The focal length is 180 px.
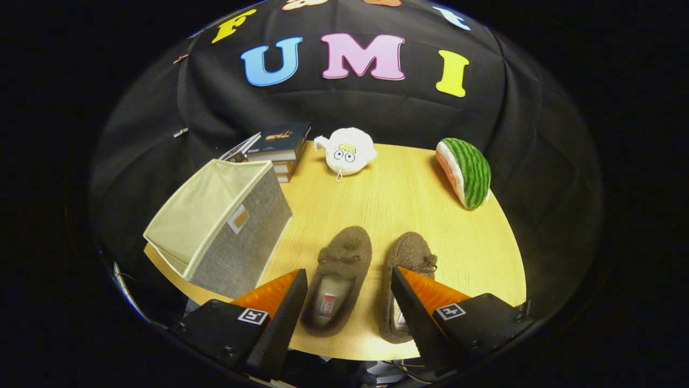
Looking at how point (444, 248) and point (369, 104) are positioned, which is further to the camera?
point (369, 104)

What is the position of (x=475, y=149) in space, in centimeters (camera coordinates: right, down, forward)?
(37.8, -17.7, 41.2)

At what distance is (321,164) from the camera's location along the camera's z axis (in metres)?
0.599

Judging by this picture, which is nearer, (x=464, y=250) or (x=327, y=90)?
(x=464, y=250)

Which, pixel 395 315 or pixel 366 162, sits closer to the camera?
pixel 395 315

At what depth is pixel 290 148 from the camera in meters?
0.451

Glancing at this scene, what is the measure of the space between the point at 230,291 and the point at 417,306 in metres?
0.282

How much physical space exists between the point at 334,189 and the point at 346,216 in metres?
0.119

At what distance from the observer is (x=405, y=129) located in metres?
0.757

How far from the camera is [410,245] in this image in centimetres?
28.0

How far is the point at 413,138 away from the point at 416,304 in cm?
86.9

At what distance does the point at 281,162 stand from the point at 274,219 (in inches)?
8.64

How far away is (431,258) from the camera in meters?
0.244

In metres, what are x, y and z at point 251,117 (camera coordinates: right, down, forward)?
(-0.512, -0.494, 0.715)

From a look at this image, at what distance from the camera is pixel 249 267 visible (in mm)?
257

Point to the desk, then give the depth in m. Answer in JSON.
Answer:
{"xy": [473, 242], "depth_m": 0.329}

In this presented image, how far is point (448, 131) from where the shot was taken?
2.408 feet

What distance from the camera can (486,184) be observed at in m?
0.369
